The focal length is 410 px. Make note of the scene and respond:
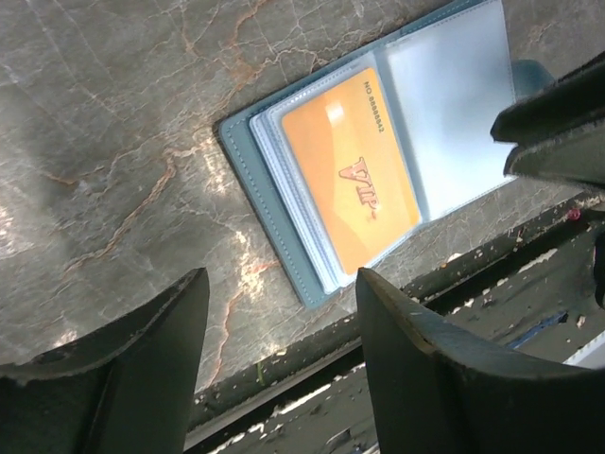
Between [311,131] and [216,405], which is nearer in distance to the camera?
[311,131]

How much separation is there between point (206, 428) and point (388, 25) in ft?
0.732

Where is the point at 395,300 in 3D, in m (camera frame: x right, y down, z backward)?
(0.025, 0.020, -0.110)

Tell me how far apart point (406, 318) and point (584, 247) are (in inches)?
12.22

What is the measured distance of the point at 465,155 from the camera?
0.734ft

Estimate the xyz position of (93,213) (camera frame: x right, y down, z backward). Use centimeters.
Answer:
(-8.1, -0.5, -15.4)

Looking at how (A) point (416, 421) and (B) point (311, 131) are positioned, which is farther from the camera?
(B) point (311, 131)

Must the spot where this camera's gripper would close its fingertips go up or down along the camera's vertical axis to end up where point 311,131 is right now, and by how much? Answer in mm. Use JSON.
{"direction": "up", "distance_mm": 60}

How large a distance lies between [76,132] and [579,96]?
200 millimetres

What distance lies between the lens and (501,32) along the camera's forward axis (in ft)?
0.702

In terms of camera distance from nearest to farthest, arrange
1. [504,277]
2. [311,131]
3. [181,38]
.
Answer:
[181,38] < [311,131] < [504,277]

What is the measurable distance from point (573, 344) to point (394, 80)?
298mm

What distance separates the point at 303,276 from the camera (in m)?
0.203

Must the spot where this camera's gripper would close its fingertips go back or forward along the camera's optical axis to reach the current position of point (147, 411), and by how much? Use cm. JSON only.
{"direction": "back", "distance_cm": 6.8}

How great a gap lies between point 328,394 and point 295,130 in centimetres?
15.1

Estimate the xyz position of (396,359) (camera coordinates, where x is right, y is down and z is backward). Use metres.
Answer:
(0.022, 0.031, -0.096)

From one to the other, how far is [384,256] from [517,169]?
2.99 inches

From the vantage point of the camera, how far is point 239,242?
0.187 meters

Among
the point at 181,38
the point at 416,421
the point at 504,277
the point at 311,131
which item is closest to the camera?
the point at 416,421

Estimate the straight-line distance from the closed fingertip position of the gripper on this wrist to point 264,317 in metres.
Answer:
0.061

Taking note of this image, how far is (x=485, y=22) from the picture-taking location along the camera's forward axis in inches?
8.10

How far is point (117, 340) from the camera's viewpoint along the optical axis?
82 millimetres

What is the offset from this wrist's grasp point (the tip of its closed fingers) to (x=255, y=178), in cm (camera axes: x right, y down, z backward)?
(-1.3, -4.0, -3.1)

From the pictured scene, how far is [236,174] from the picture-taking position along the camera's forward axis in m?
0.179

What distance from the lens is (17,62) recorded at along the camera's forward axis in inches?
5.20

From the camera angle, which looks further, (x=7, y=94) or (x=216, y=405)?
(x=216, y=405)

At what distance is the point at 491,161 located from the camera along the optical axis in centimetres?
23.3
